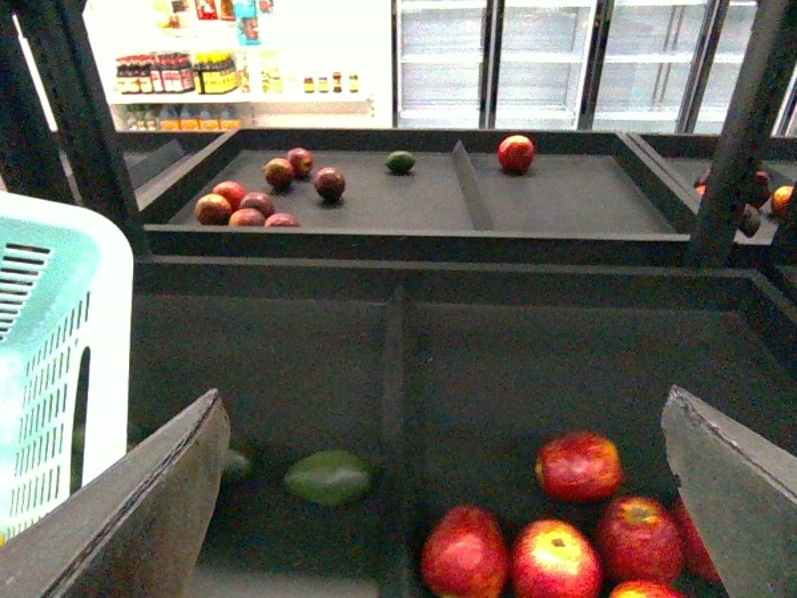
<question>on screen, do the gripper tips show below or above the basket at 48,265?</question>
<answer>Below.</answer>
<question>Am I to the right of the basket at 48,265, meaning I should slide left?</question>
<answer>Yep.</answer>
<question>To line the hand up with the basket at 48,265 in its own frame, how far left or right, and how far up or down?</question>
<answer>25.7 centimetres to the left and 11.0 centimetres down.</answer>
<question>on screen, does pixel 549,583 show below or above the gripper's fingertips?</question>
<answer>Below.</answer>
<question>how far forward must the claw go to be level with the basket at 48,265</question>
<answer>26.1 centimetres.</answer>
